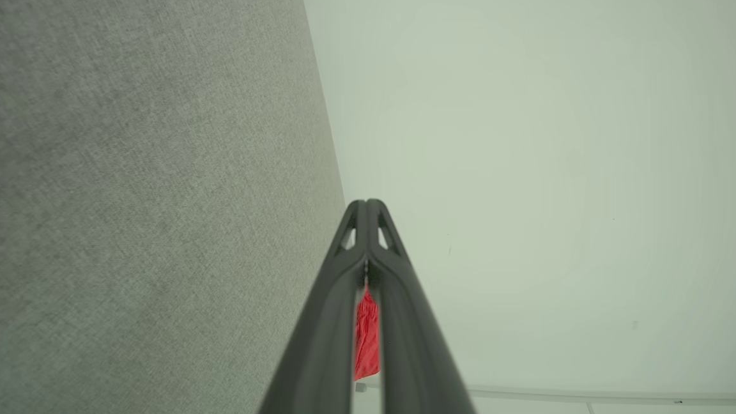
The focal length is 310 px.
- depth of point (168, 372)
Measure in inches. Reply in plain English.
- Roughly 6.7 inches from the viewpoint.
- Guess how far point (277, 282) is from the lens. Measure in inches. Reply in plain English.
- Depth: 10.9 inches.
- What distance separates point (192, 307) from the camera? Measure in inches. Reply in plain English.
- Roughly 7.2 inches from the viewpoint.
